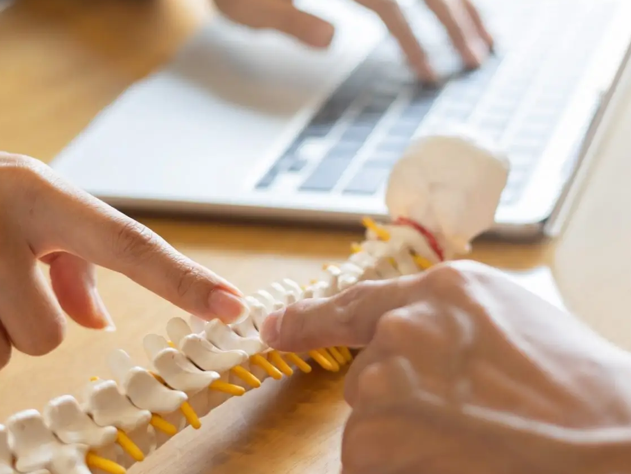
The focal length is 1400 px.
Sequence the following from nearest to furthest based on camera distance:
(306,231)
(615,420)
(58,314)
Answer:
1. (615,420)
2. (58,314)
3. (306,231)

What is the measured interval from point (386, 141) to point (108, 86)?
0.86 feet

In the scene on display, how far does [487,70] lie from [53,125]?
33 cm

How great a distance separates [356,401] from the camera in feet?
1.96

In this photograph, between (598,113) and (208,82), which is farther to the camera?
(208,82)

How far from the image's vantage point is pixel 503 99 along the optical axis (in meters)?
1.00

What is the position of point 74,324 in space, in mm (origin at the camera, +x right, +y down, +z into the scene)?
(-134, 48, 774)

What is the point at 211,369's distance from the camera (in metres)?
0.65

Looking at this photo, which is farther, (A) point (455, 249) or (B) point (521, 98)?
(B) point (521, 98)

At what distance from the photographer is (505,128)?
0.96m

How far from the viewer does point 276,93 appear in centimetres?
105

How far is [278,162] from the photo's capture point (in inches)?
36.8

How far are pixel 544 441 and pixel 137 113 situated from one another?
544mm

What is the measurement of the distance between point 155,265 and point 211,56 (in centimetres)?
49

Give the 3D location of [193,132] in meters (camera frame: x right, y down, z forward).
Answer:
(-0.09, -0.07, 0.98)

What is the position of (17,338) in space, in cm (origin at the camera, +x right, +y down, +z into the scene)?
(-15, 5, 69)

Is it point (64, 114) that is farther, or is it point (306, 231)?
point (64, 114)

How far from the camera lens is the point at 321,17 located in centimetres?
112

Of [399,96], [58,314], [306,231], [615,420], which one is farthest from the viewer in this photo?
[399,96]

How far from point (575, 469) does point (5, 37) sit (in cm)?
80

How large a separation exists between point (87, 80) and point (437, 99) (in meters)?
0.29

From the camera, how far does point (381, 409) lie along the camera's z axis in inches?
23.0

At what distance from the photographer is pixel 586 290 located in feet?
2.61
